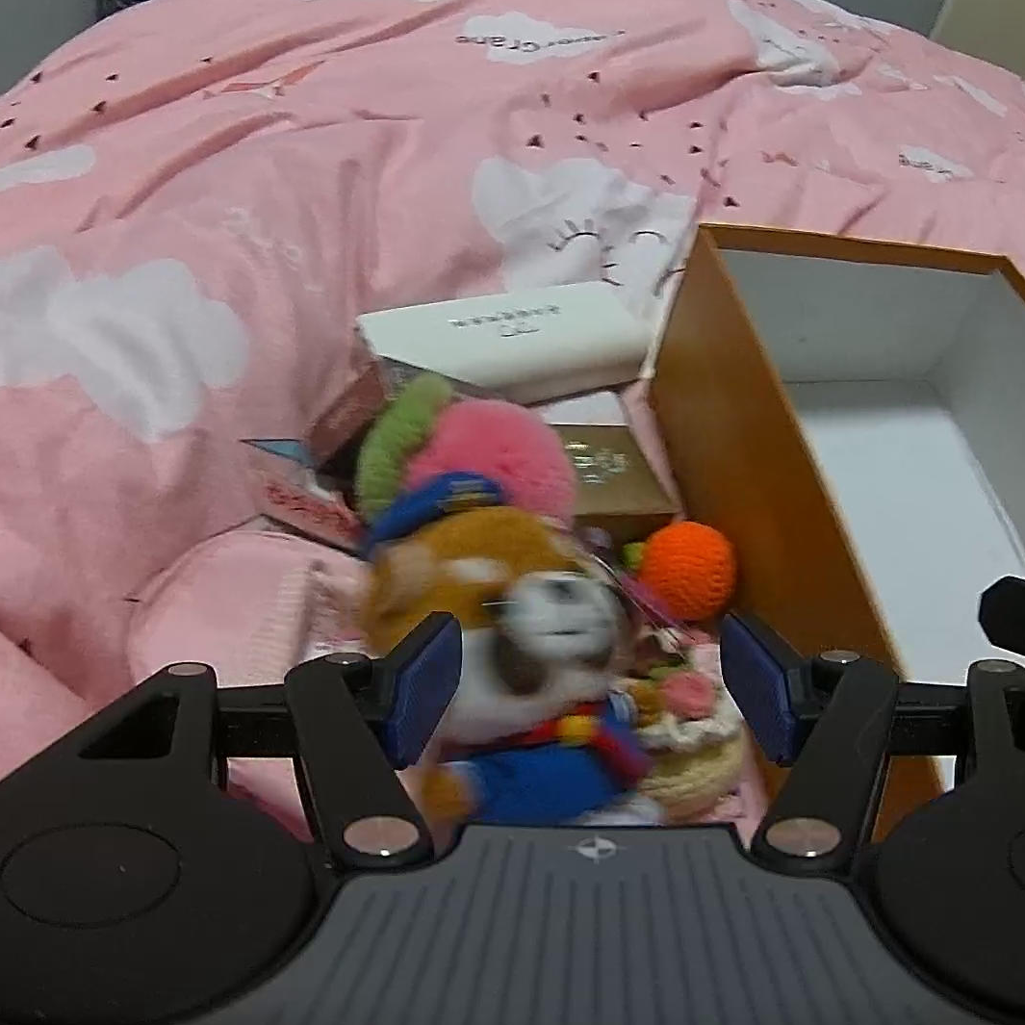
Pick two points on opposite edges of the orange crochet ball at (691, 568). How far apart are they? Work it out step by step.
Real size ≈ 3.9 cm
Endpoints: (657, 601), (725, 537)
Apparent size = sqrt((725 - 657)^2 + (601 - 537)^2) = 93 px
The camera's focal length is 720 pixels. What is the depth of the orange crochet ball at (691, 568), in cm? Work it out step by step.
Depth = focal length * real size / apparent size = 720 * 3.9 / 93 = 30.2 cm
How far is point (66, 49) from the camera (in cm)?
47.2
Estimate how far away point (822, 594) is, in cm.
23.7
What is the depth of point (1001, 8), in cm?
170.6
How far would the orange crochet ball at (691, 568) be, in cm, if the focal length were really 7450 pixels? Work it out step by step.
Depth = focal length * real size / apparent size = 7450 * 3.9 / 93 = 312.4 cm
